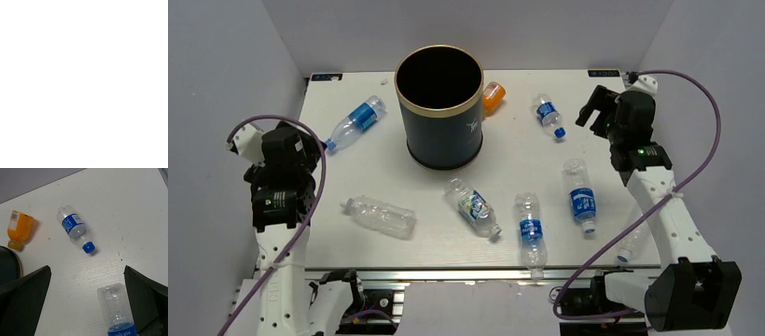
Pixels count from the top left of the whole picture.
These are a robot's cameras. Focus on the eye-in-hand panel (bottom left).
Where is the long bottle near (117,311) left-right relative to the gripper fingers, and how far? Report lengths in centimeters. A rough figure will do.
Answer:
right: 7 cm
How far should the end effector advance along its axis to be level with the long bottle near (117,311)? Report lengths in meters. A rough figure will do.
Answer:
0.02 m
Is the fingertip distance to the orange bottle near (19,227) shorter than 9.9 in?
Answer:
no
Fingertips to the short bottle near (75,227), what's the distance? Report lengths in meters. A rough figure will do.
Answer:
0.24 m
